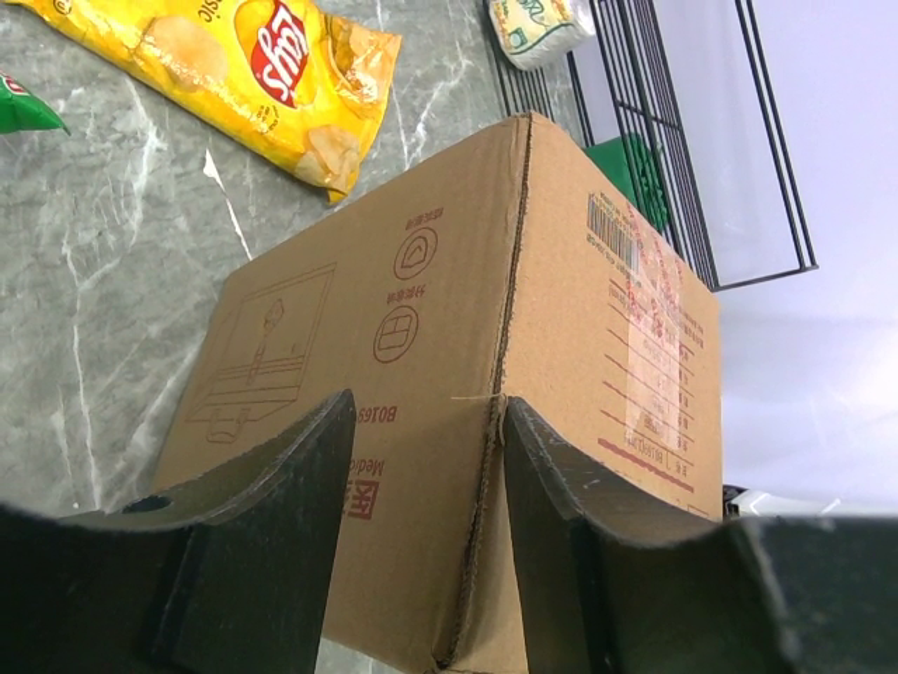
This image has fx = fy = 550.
The green-red snack bag located at [23, 111] lies, in relation to the yellow chip bag located at [291, 77], on the left side of it in the image.
From the box located at [497, 274], the jaws are off to the left as seen in the photo.
The depth of the green-red snack bag located at [23, 111] relative to the box located at [497, 274], from the camera's perspective: farther.
In image terms, the vertical direction the green-red snack bag located at [23, 111] must move to reach the box located at [497, 274] is down.
the depth move for the yellow chip bag located at [291, 77] to reach the box located at [497, 274], relative to the camera, is closer
Vertical direction in the photo, the yellow chip bag located at [291, 77] to the box located at [497, 274]: down.
